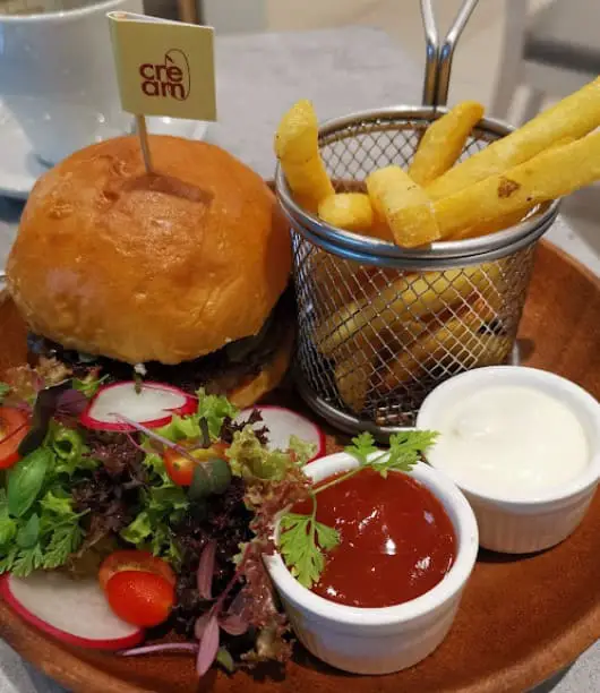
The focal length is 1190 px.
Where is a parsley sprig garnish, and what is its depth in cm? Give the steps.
Position in the image: (325, 537)
Endpoints: (286, 564), (410, 430)
Size in the image = √((410 - 286)² + (564 - 430)²) = 183 px
Physical size ≈ 5.5 cm
Distance from the camera = focal length · physical size / size in the image = 1190 · 5.5 / 183 = 35.8 cm
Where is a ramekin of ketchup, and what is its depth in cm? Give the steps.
Position in the image: (383, 566)
Endpoints: (342, 668), (421, 464)
Size in the image = √((421 - 342)² + (668 - 464)²) = 219 px
Physical size ≈ 6.6 cm
Distance from the camera = focal length · physical size / size in the image = 1190 · 6.6 / 219 = 35.9 cm
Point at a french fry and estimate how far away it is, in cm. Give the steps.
Position in the image: (401, 304)
Endpoints: (315, 338), (496, 267)
Size in the image = √((496 - 315)² + (338 - 267)²) = 194 px
Physical size ≈ 6.8 cm
Distance from the camera = focal length · physical size / size in the image = 1190 · 6.8 / 194 = 41.7 cm
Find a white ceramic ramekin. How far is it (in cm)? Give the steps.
Position in the image: (387, 623)
Endpoints: (322, 659), (466, 503)
Size in the image = √((466 - 322)² + (659 - 503)²) = 212 px
Physical size ≈ 6.4 cm
Distance from the camera = focal length · physical size / size in the image = 1190 · 6.4 / 212 = 35.9 cm
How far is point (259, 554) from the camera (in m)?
0.360
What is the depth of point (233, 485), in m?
0.375
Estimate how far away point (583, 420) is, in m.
0.412
